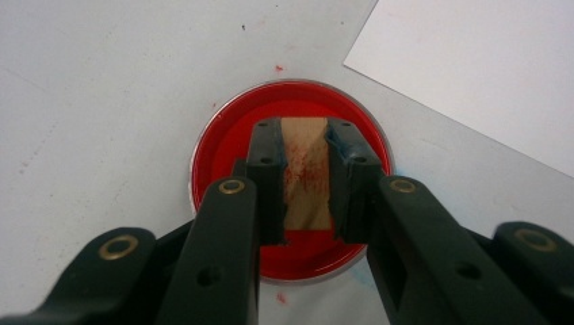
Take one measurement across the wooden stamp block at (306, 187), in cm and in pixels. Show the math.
True span ≈ 4.0 cm
Edges: (304, 118), (308, 230)
Span in the image = √((308 − 304)² + (230 − 118)²) = 112 px
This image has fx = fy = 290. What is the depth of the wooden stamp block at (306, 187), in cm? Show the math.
Depth = focal length × true span / span in the image = 290 × 4.0 / 112 = 10.4 cm
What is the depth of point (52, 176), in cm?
13.4
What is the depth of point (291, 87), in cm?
11.9
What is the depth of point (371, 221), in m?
0.087
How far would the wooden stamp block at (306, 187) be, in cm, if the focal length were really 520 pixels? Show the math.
Depth = focal length × true span / span in the image = 520 × 4.0 / 112 = 18.6 cm
